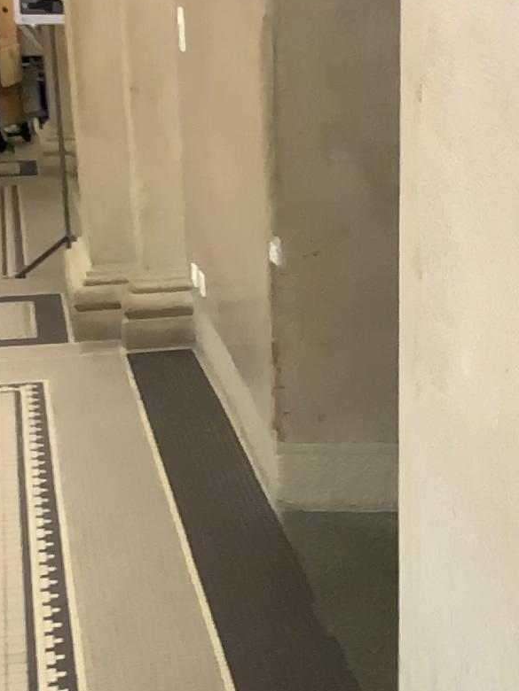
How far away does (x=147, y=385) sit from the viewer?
4969 mm

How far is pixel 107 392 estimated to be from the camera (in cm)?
491

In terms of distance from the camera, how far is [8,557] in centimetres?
358

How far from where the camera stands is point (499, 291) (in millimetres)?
1380

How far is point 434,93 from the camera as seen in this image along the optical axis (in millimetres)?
1516

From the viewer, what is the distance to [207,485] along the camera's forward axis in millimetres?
4007

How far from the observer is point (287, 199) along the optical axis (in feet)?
12.1

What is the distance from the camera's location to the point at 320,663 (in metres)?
3.02

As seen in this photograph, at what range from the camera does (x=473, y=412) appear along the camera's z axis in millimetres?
1484
